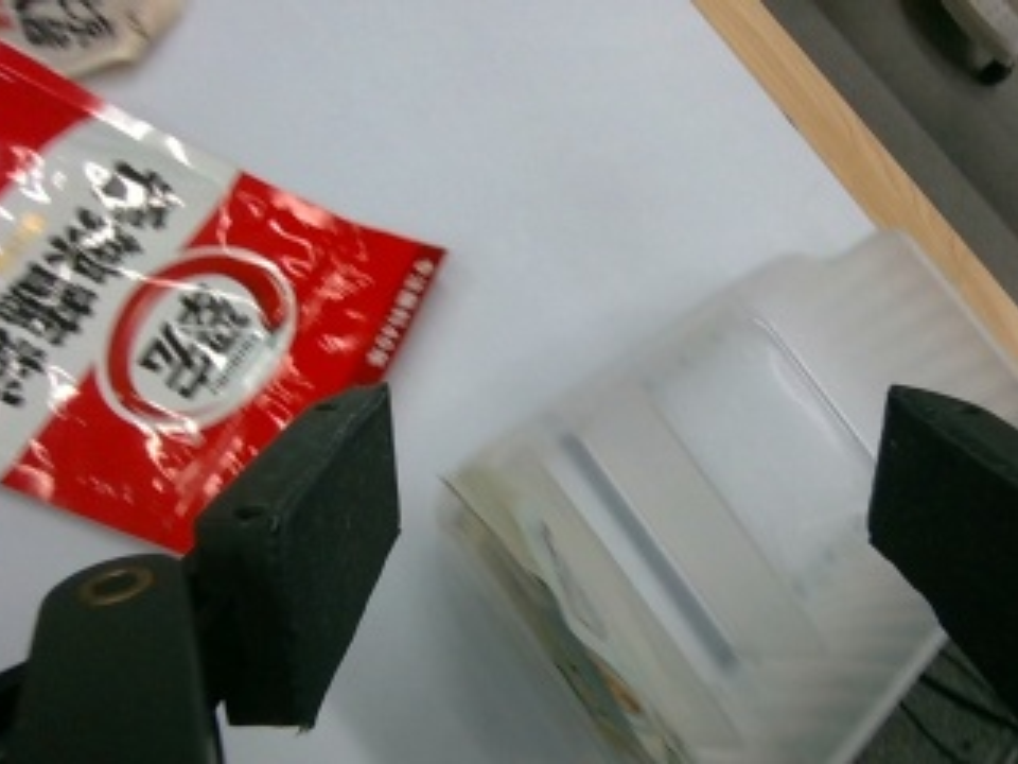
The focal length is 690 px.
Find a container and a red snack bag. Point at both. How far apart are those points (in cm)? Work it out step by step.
Container: at (761, 479), depth ≈ 33.8 cm
Red snack bag: at (106, 319), depth ≈ 26.5 cm
Offset across the image ≈ 28.1 cm
Depth offset = 33.8 - 26.5 = 7.3 cm
Total distance = √(offset across the image² + depth offset²) = √(28.1² + 7.3²) = 29.0 cm
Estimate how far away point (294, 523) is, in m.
0.066
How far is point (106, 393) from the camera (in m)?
0.256
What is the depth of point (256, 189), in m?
0.306
